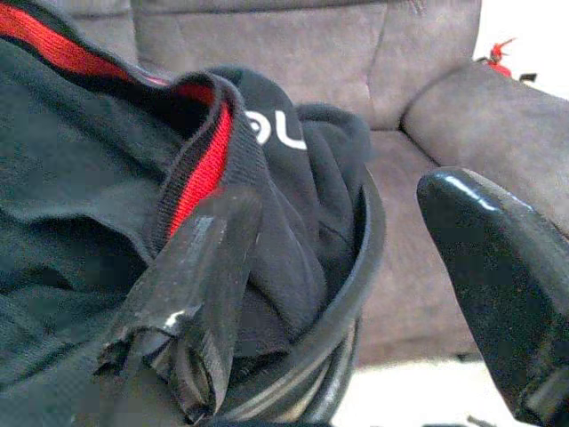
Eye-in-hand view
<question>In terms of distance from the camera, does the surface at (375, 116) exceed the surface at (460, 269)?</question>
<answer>Yep</answer>
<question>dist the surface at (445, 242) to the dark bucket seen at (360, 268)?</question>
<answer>8.4 centimeters or so.</answer>
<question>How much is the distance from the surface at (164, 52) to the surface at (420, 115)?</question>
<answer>It comes to 64.3 centimeters.</answer>
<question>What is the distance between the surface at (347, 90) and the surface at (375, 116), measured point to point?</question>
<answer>10.2 centimeters</answer>
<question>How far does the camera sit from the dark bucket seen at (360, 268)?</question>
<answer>I'd estimate 17.3 centimeters.</answer>
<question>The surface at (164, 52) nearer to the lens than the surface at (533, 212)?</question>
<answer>Nope</answer>
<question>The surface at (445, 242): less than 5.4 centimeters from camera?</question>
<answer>Nope</answer>
